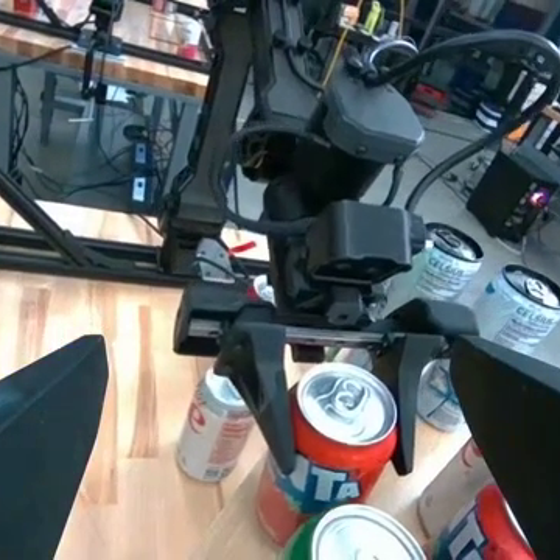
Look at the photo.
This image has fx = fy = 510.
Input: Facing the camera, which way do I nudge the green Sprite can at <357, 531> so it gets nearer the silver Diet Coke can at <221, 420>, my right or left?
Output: right
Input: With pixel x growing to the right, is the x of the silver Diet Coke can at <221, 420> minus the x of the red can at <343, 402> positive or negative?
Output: negative
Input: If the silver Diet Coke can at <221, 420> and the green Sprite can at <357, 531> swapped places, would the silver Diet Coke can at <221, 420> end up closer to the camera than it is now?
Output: yes
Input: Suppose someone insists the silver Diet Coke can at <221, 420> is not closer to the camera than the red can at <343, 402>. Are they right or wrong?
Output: right
